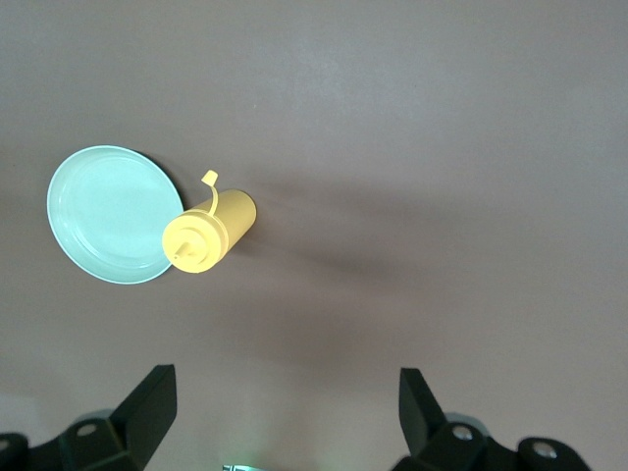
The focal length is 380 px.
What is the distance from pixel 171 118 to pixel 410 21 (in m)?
0.331

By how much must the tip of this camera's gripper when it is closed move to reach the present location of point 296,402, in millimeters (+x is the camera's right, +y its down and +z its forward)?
(-22, 215, 463)

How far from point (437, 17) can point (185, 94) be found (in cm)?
33.1

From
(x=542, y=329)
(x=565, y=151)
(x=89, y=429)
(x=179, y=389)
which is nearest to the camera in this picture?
(x=89, y=429)

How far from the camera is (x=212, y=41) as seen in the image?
1.573 feet

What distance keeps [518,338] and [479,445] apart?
546 mm

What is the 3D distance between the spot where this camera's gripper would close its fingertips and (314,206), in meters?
0.380

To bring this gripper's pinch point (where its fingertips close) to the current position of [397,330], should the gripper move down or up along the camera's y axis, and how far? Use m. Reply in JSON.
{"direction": "down", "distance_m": 0.082}

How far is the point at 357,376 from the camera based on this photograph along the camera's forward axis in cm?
60.5

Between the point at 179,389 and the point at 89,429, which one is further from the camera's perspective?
the point at 179,389

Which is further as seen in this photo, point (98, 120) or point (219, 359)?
point (219, 359)

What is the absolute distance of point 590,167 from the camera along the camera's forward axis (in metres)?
0.493

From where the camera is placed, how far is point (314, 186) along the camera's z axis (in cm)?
52.3

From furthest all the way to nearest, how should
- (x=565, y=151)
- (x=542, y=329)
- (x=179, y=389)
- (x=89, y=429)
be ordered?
(x=179, y=389)
(x=542, y=329)
(x=565, y=151)
(x=89, y=429)

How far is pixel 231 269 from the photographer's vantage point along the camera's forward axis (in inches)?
22.29

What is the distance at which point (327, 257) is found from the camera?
1.804 feet

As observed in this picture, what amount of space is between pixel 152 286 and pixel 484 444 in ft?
1.860

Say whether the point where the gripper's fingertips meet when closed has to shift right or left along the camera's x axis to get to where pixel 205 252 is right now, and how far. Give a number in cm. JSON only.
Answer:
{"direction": "left", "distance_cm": 10.0}

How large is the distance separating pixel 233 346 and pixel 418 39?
511 millimetres

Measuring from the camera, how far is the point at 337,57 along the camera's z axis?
0.475 meters

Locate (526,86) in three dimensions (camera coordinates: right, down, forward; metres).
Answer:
(0.263, -0.188, 0.471)

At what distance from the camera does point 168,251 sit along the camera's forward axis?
1.260ft

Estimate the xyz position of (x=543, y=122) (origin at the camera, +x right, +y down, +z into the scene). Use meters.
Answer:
(0.290, -0.147, 0.481)

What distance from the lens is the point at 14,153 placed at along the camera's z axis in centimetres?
53.8

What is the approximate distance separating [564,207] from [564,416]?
0.346 meters

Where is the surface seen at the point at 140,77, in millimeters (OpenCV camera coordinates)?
(-232, -211, 497)
